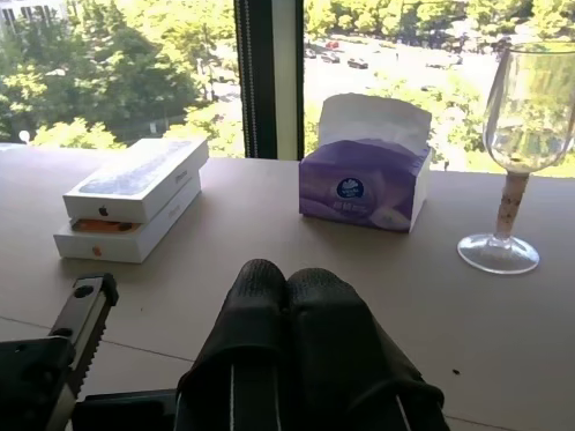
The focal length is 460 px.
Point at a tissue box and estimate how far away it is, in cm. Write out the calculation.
Pixel: (365, 163)
Opposite edges: (355, 225), (376, 96)
Span in pixels = sqrt((376 - 355)**2 + (225 - 96)**2) = 131 px
Physical span ~ 12.2 cm
Distance = focal length * physical span / span in pixels = 460 * 12.2 / 131 = 42.8 cm
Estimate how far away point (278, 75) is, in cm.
70.7
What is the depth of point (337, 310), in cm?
7.1
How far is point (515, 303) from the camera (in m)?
0.338
